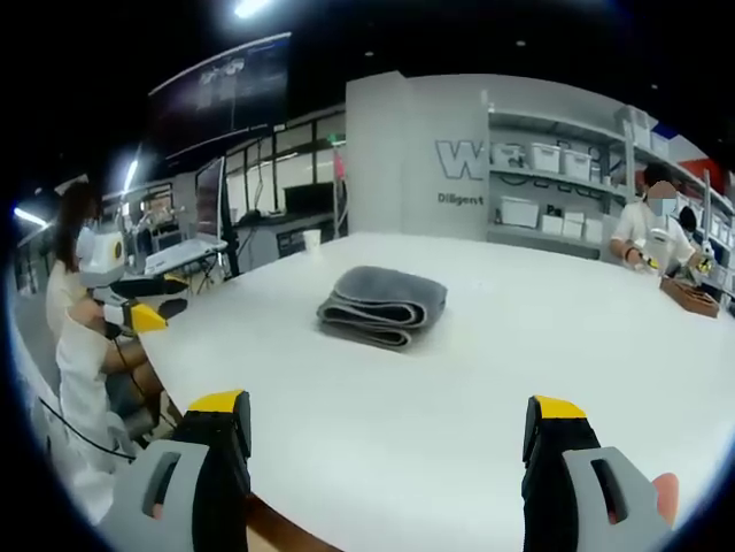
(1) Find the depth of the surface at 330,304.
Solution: About 1.3 ft
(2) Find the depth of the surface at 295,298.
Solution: About 1.8 ft
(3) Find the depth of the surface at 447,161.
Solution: About 8.0 ft
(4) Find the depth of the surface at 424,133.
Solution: About 7.9 ft
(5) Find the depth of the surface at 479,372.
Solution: About 1.0 ft
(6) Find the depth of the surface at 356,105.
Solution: About 7.8 ft
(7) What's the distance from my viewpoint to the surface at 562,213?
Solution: About 6.8 ft
